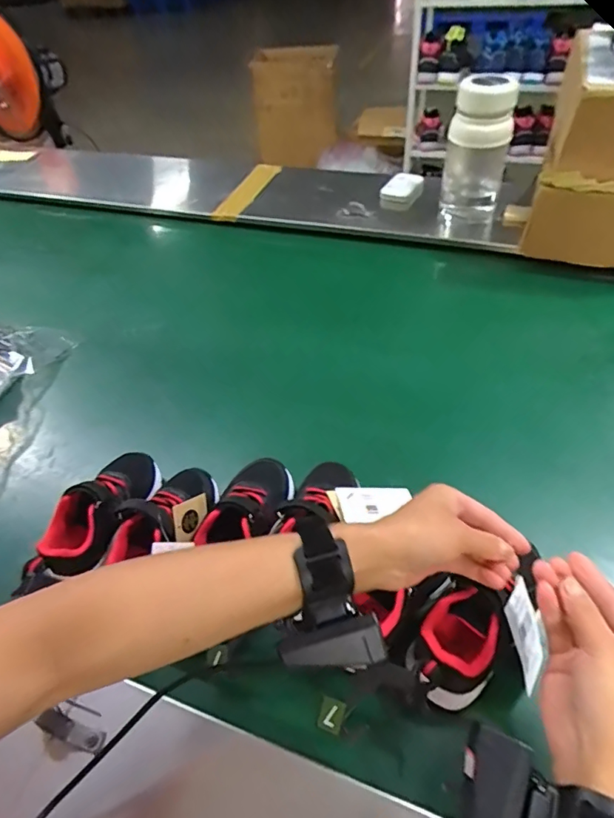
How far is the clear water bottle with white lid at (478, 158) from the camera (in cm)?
82.4
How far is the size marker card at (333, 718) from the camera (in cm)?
37.2
